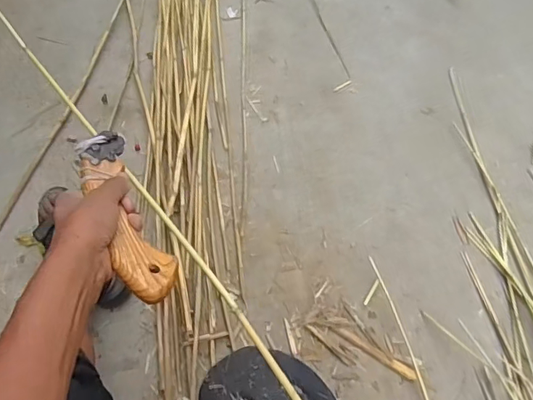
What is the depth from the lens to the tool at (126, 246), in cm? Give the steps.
Edges: (89, 138), (160, 303)
True size across the view ≈ 18.6 cm
Size in the image = sqrt((160 - 89)^2 + (303 - 138)^2) = 180 px
Focal length ≈ 470 px
Distance from the camera = focal length * true size / size in the image = 470 * 18.6 / 180 = 48.6 cm
